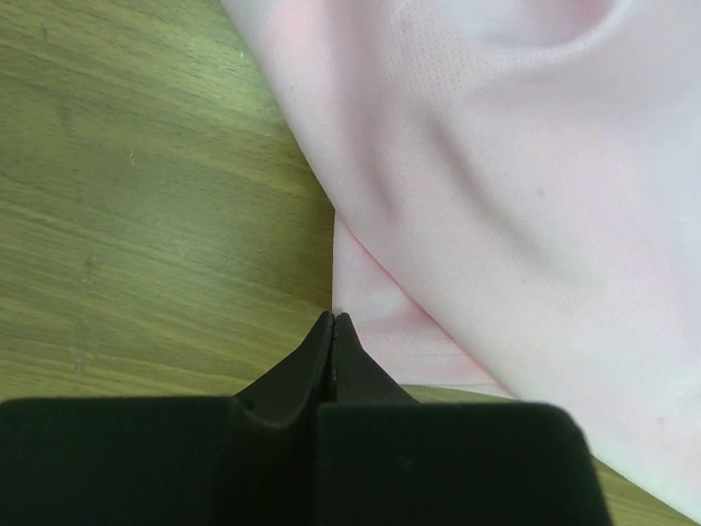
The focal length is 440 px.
From the camera's viewpoint, the farther of the surface at (329, 107) and the surface at (647, 509) is the surface at (647, 509).
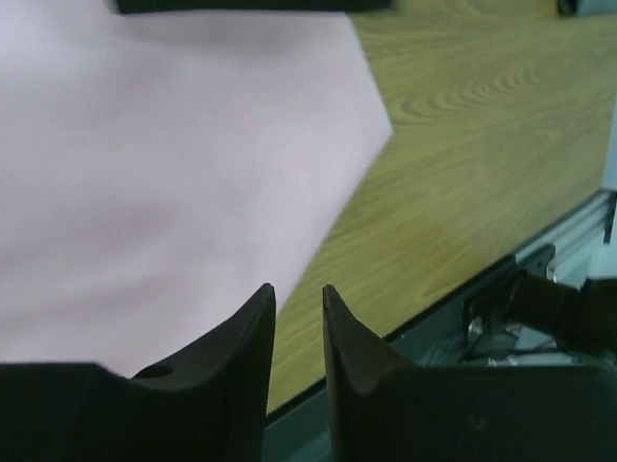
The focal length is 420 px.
From the camera's viewpoint, the farther of the surface at (332, 185) and the surface at (323, 278) is the surface at (323, 278).
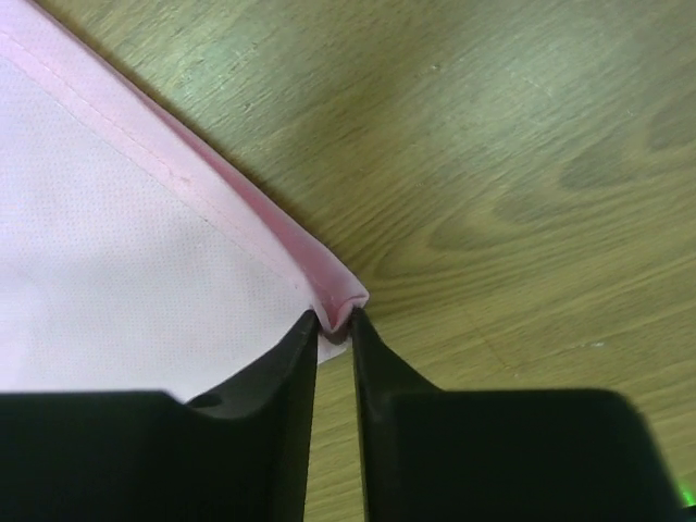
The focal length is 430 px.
From the camera's viewpoint, the farther of the surface at (57, 220) and the surface at (71, 25) is the surface at (57, 220).
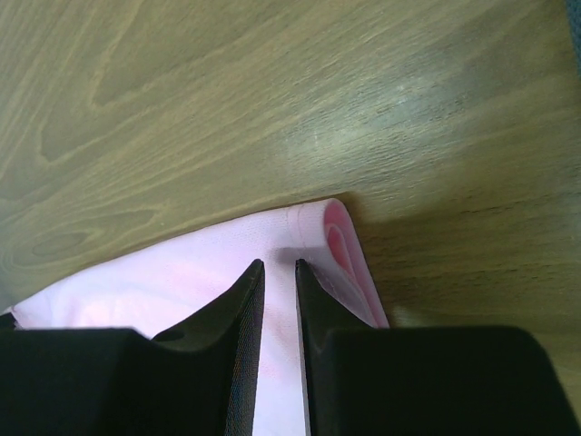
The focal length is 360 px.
From the camera's viewpoint, the farther of the surface at (471, 371) and the surface at (409, 216) is the surface at (409, 216).
